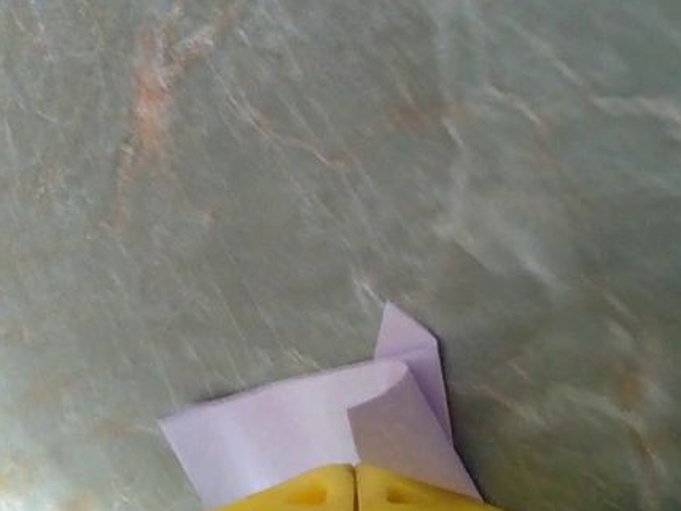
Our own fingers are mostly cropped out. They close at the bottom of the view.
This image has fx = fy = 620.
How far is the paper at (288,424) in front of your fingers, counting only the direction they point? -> 1.2 cm forward.
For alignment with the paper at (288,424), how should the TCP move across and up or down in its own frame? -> 1.2 cm to the left and 0.3 cm up.
